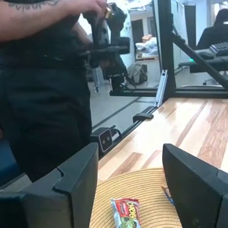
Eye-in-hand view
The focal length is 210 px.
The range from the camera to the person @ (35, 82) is 0.471 m.
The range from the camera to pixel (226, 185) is 0.063 m.
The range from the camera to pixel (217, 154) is 0.412 m.
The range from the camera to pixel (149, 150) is 0.459 m.
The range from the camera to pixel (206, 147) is 0.441 m.
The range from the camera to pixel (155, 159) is 0.425 m.
